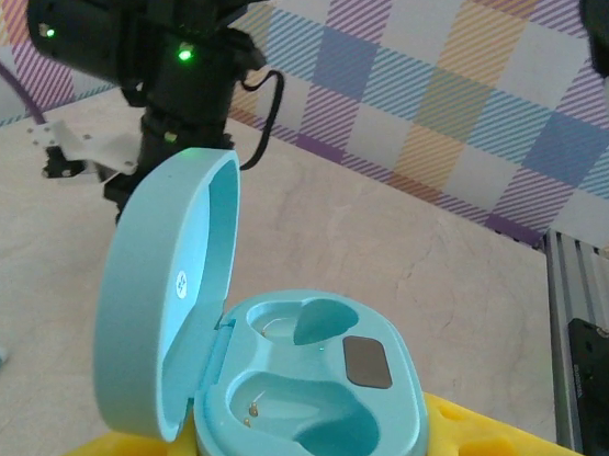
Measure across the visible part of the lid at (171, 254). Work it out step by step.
Real span: about 4.7 cm
Edges: (133, 433), (195, 148)
Span in the image = sqrt((195 - 133)^2 + (433 - 148)^2) = 292 px
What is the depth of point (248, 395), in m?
0.073
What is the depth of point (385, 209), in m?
0.604
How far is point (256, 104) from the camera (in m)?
0.756
